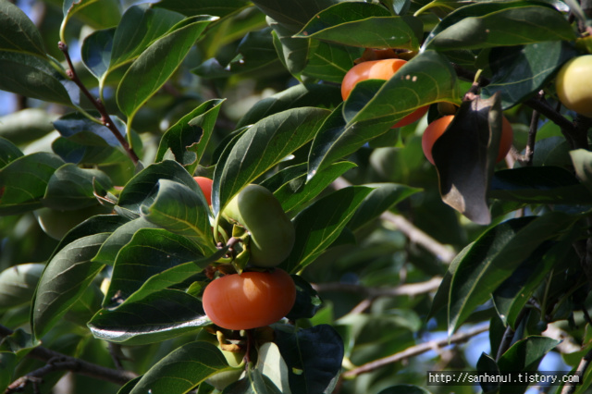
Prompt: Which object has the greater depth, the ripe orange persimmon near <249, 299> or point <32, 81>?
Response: point <32, 81>

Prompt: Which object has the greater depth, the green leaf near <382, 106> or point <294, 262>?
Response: point <294, 262>

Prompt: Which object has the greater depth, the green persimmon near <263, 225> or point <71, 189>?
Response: point <71, 189>

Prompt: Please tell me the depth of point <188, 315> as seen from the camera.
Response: 69.5 centimetres

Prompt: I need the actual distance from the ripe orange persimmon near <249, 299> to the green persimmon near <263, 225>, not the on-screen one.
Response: 5.3 centimetres

